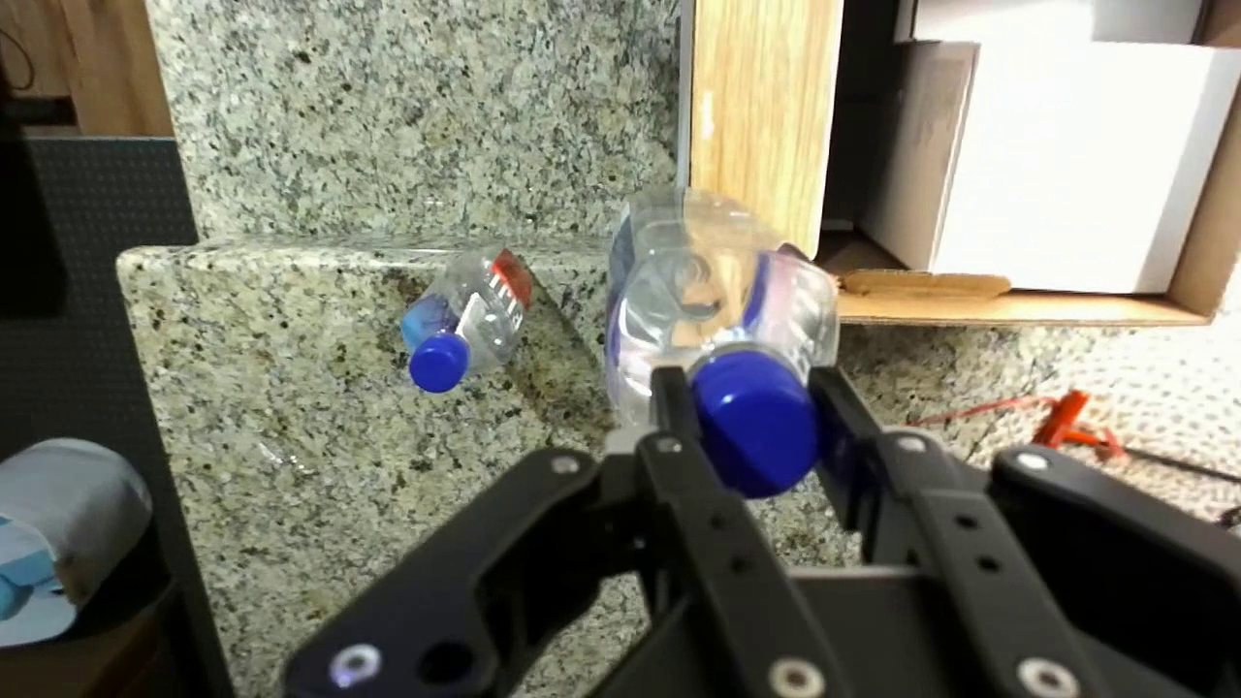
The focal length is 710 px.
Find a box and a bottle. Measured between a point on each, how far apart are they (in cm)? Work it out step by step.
Box: at (1058, 134), depth ≈ 41.4 cm
Bottle: at (462, 318), depth ≈ 43.3 cm
Offset across the image ≈ 36.6 cm
Depth offset = 43.3 − 41.4 = 1.9 cm
Distance = √(offset across the image² + depth offset²) = √(36.6² + 1.9²) = 36.6 cm
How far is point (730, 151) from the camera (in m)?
0.475
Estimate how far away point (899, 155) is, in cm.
50.7
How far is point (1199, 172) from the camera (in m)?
0.422
